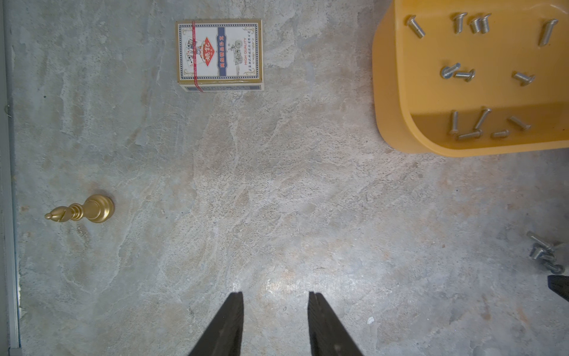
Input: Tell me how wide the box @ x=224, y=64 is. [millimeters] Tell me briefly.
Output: The breadth of the box @ x=224, y=64 is about 84 millimeters.
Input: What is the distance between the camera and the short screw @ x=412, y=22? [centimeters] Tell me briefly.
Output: In camera coordinates, the short screw @ x=412, y=22 has a depth of 20.9 centimeters.
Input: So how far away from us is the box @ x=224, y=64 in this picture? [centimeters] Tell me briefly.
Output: In this image, the depth of the box @ x=224, y=64 is roughly 20.0 centimeters.
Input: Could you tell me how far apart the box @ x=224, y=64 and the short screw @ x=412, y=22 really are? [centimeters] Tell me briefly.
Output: Taking depth into account, the box @ x=224, y=64 and the short screw @ x=412, y=22 are 20.1 centimeters apart.
